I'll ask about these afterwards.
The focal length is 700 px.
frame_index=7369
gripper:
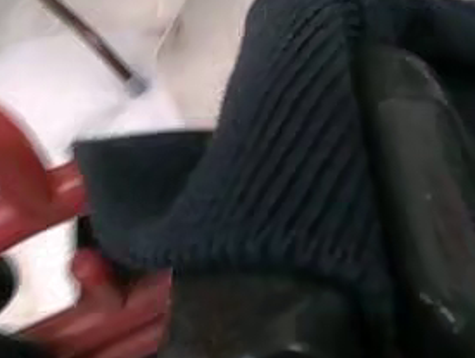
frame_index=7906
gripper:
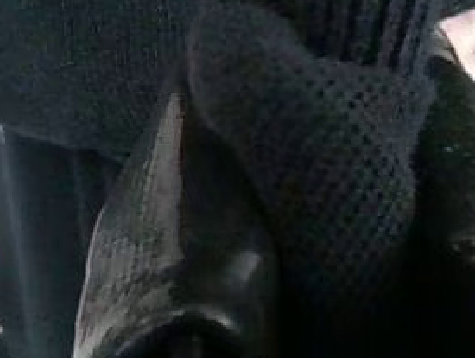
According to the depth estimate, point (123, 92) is 4.1 in from the camera.
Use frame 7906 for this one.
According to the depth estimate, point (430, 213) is 2.3 in from the camera.
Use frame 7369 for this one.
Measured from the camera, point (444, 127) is 2.6 in away.
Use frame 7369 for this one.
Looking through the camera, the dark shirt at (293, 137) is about 2.4 in away.
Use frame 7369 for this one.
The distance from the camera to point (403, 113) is 2.6 in.
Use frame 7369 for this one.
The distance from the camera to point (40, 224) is 4.0 in.
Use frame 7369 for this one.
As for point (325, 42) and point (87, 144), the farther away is point (87, 144).
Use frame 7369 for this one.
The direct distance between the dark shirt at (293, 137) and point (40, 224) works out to 2.1 in.
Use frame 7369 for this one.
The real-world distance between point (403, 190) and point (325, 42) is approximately 0.7 in.
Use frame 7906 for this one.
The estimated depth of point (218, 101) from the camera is 2.3 in.
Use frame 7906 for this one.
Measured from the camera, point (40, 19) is 4.3 in away.
